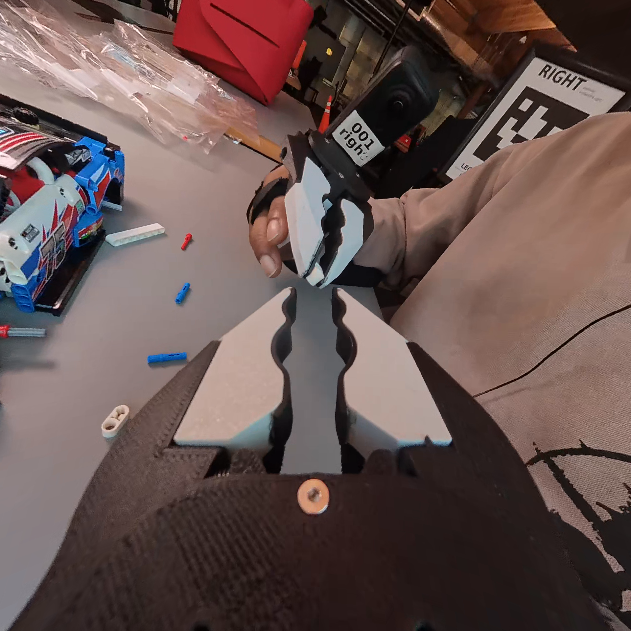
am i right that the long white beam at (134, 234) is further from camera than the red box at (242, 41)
no
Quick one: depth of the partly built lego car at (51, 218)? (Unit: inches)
It's 6.8 in away.
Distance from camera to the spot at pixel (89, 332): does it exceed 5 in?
yes
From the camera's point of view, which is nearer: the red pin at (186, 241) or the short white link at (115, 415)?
Looks like the short white link.
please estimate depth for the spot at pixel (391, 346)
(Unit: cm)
Roughly 9.3 cm from the viewpoint.
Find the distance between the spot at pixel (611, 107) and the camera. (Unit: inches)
20.2 in.
